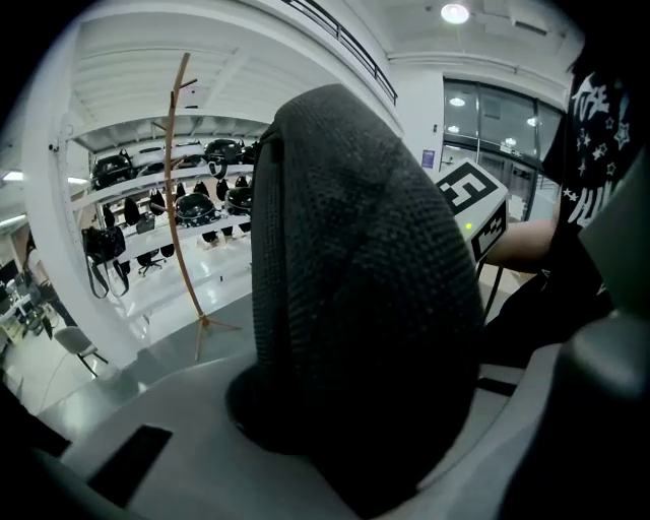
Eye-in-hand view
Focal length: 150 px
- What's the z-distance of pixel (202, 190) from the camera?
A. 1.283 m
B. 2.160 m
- A
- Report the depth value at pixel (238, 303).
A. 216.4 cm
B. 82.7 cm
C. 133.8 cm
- C
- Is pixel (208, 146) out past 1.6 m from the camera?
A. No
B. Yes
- A
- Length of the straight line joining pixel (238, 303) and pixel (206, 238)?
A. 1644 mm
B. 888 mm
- B
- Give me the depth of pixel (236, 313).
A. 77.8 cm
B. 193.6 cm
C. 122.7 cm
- C
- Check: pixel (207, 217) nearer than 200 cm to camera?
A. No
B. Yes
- B
